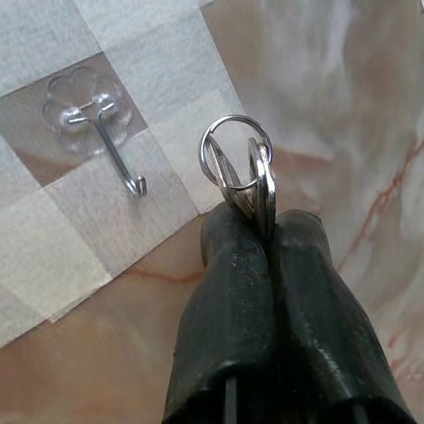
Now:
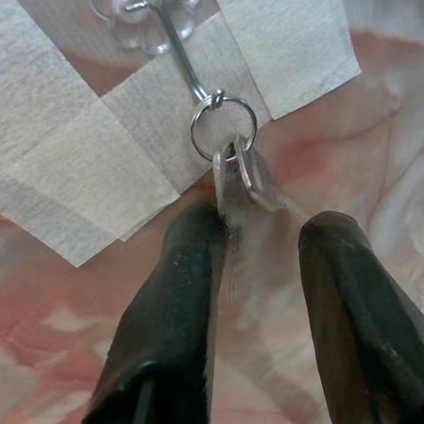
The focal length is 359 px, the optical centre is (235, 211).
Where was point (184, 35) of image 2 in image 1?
[118, 143]
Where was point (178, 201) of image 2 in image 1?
[111, 285]
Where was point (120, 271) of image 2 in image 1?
[46, 357]
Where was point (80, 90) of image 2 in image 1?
[25, 180]
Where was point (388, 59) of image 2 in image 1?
[300, 169]
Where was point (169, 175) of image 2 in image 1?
[103, 258]
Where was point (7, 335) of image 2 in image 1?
out of view
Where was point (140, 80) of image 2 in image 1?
[79, 175]
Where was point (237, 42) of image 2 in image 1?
[163, 150]
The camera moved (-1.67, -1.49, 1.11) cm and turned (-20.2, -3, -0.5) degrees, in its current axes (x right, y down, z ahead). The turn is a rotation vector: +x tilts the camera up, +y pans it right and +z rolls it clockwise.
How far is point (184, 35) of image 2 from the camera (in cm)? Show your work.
Same point in image 1: (118, 143)
Lens distortion: small
With the camera's turn undone = (118, 143) rotated by (20.2, 3, 0.5) degrees = (125, -3)
Shift in x = 125 - 184 = -59 px
Pixels from centre = 125 - 235 = -110 px
Depth = (focal length * move right - pixels from centre * move ahead) / shift = (359 * (-1.67) - (-110) * 1.11) / (-59) = (-599.53 - (-122.1)) / (-59) = -477.43 / (-59) = 8.1 cm
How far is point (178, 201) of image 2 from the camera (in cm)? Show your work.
Same point in image 1: (111, 285)
Lens distortion: small
With the camera's turn undone = (111, 285) rotated by (20.2, 3, 0.5) degrees = (133, 156)
Shift in x = 133 - 178 = -45 px
Pixels from centre = 133 - 235 = -102 px
Depth = (focal length * move right - pixels from centre * move ahead) / shift = (359 * (-1.67) - (-102) * 1.11) / (-45) = (-599.53 - (-113.22)) / (-45) = -486.31 / (-45) = 10.8 cm
